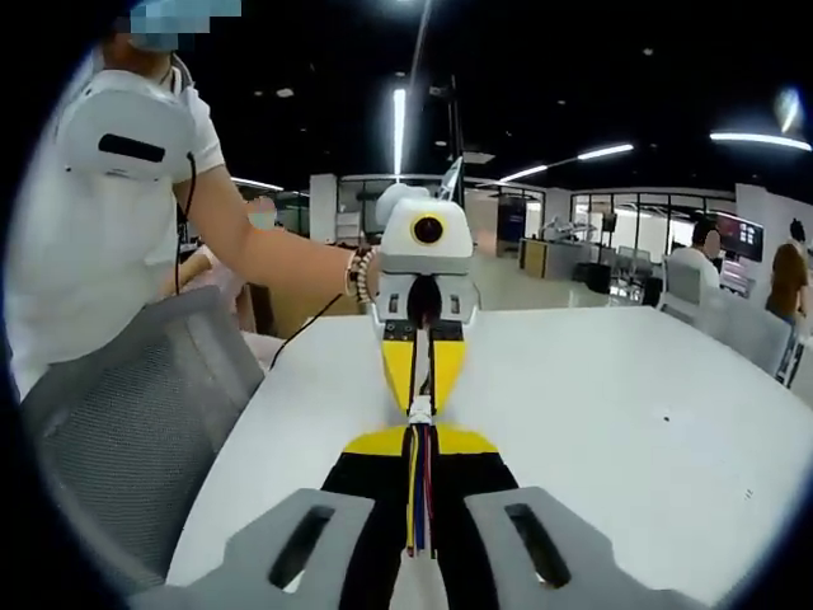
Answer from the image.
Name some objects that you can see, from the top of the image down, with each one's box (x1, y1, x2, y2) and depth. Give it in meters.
1. black monitor: [602, 212, 617, 234], 3.640 m
2. wooden cabinet: [521, 239, 548, 278], 4.614 m
3. gray mesh chair: [612, 247, 636, 300], 4.027 m
4. gray mesh chair: [633, 249, 653, 285], 3.722 m

